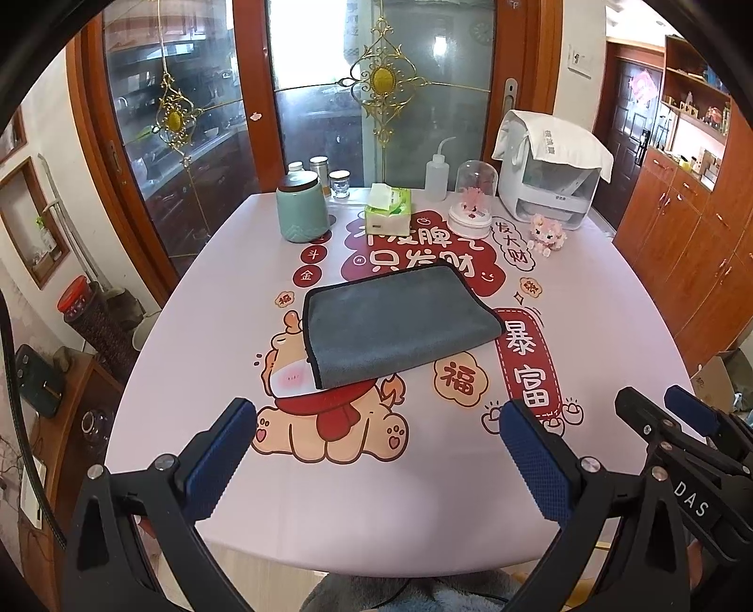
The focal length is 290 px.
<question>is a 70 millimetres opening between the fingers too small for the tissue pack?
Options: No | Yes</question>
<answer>Yes</answer>
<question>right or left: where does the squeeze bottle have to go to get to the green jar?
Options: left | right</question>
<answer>left</answer>
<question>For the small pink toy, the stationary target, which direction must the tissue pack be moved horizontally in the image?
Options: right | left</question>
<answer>right</answer>
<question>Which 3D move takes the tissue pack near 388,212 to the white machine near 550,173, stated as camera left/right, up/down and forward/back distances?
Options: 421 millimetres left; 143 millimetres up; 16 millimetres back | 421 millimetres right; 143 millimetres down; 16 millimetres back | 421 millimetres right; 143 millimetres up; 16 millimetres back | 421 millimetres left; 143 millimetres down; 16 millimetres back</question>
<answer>421 millimetres right; 143 millimetres up; 16 millimetres back</answer>
